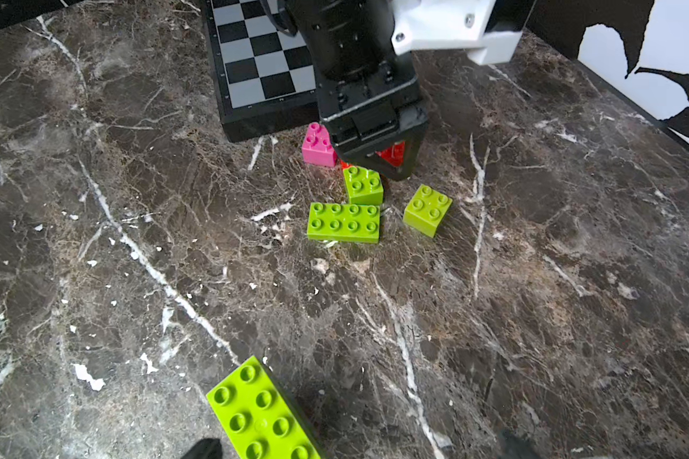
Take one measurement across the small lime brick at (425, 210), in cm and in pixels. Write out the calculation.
Physical size ≈ 3.6 cm
Opposite edges: (416, 228), (436, 191)
Size in the image = √((436 - 416)² + (228 - 191)²) = 42 px
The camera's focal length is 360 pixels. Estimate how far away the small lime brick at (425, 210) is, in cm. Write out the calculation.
Depth = focal length · physical size / size in the image = 360 · 3.6 / 42 = 30.9 cm
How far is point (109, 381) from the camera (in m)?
0.271
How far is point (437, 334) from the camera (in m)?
0.285
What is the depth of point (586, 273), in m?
0.306
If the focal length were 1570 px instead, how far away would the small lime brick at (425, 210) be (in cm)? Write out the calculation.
Depth = focal length · physical size / size in the image = 1570 · 3.6 / 42 = 134.6 cm
